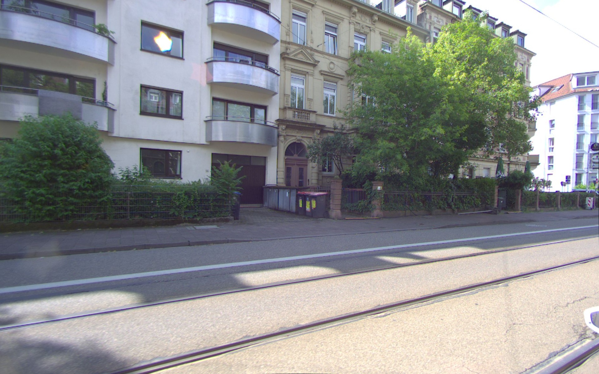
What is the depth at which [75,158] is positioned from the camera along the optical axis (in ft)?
28.4

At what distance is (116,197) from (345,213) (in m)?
9.55

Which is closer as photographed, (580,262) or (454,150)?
(580,262)

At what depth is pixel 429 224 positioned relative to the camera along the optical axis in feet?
41.9

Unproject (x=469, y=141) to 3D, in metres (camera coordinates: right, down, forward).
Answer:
(9.43, -2.59, 17.25)

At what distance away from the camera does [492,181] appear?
19436 mm

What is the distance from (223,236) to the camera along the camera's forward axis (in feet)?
27.5

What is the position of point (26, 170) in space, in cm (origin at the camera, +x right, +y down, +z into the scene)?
(-740, -49, 826)

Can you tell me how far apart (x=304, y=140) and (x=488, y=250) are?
44.2 ft

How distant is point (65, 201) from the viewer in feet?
28.8

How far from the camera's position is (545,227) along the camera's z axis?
40.8 feet

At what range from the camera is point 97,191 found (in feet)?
29.7

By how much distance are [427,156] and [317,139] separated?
6.88m

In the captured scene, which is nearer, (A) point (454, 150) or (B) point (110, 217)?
(B) point (110, 217)

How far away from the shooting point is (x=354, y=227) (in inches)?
435

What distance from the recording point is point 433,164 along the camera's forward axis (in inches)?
696

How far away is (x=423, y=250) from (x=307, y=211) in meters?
7.06

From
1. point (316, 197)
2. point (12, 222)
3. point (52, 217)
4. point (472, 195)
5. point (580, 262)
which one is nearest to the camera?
point (580, 262)

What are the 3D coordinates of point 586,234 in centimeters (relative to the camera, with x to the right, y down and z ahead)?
(988, 151, 1067)

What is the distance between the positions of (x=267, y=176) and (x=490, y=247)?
12.4 meters

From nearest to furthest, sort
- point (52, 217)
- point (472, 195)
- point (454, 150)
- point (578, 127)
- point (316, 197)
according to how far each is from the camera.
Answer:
point (52, 217), point (316, 197), point (454, 150), point (472, 195), point (578, 127)

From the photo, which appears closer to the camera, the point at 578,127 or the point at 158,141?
the point at 158,141

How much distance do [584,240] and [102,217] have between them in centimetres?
1451
